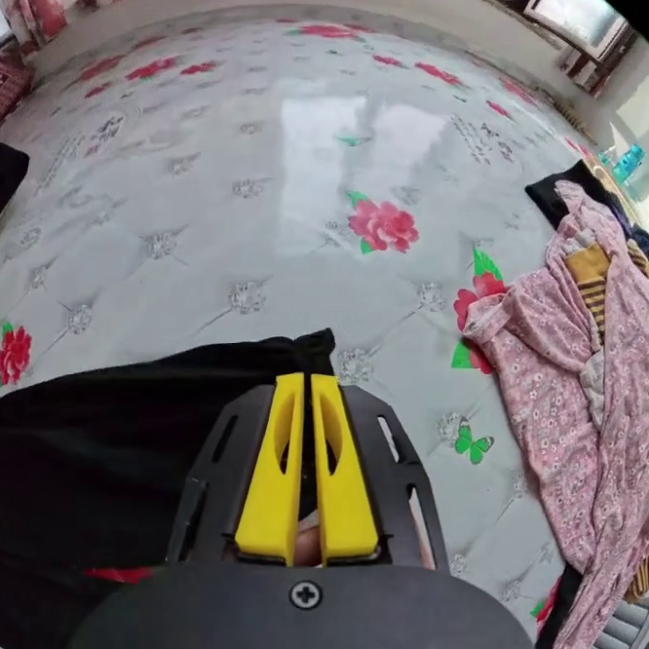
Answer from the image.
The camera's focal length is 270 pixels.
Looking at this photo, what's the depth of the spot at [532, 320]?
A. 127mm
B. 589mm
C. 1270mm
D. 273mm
D
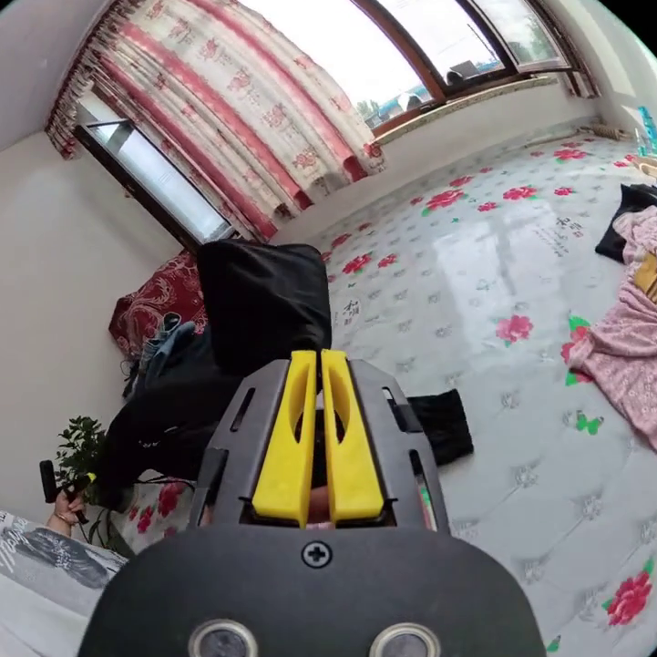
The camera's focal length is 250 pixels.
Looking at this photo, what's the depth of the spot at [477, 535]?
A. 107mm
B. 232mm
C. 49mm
B
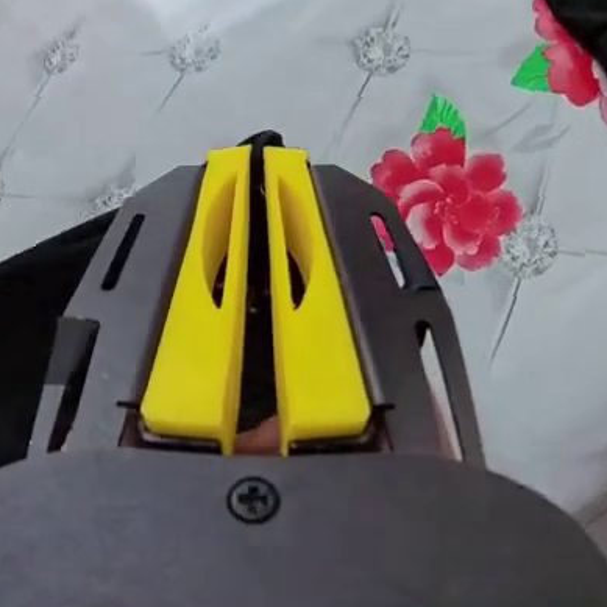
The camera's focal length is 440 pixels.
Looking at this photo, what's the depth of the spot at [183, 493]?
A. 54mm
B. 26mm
A
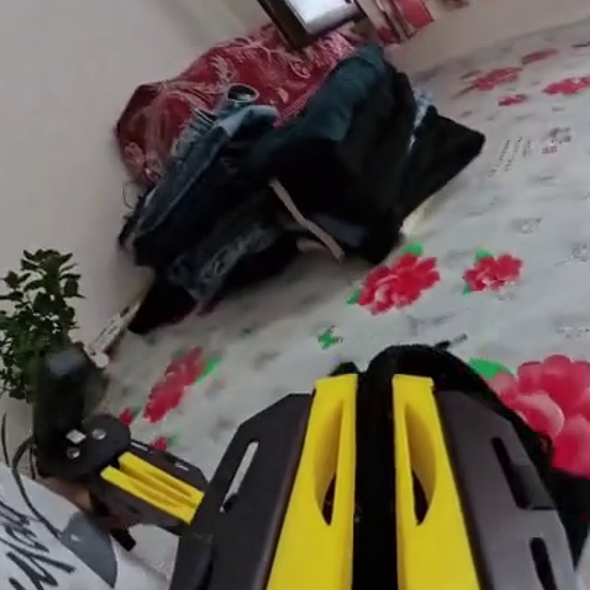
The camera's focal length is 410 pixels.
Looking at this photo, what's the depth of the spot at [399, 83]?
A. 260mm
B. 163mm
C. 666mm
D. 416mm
C
